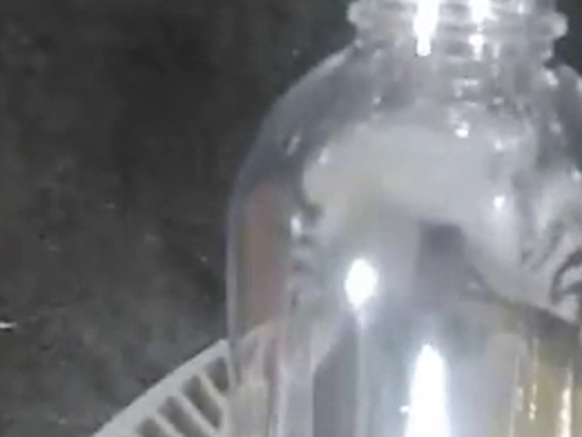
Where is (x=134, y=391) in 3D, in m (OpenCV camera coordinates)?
(-0.020, 0.022, 0.136)

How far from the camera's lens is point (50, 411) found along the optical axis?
5.51 inches

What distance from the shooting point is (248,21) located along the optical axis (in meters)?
0.12

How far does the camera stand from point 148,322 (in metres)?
0.13

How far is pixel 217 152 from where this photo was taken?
125 millimetres

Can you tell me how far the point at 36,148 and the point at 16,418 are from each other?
0.04 meters

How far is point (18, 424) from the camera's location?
5.57 inches

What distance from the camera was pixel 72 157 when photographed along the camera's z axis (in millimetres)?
129

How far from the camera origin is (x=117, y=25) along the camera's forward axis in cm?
12.4

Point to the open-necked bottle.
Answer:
(440, 204)

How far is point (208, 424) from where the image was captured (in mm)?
108

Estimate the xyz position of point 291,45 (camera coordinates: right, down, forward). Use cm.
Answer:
(0.0, -2.0, 12.0)
